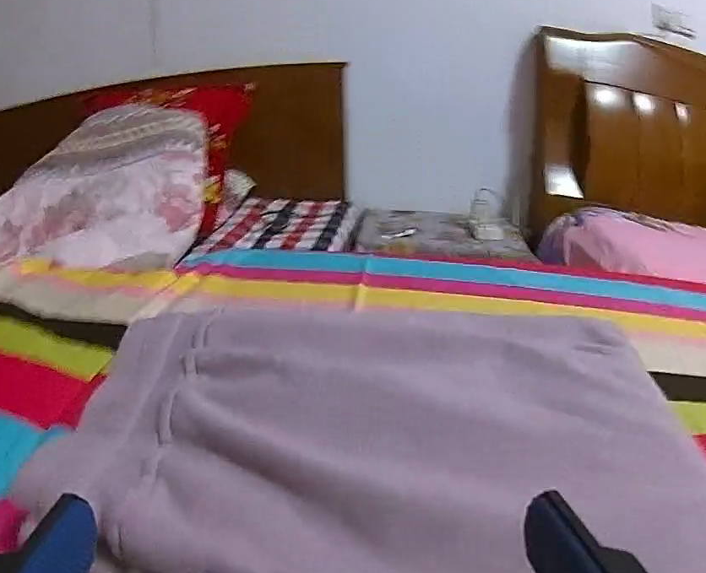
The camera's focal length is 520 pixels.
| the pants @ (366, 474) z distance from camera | 194 mm |
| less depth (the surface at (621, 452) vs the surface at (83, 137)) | The surface at (621, 452) |
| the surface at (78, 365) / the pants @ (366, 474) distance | 267 mm |
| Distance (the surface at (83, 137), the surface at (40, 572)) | 1557 mm |
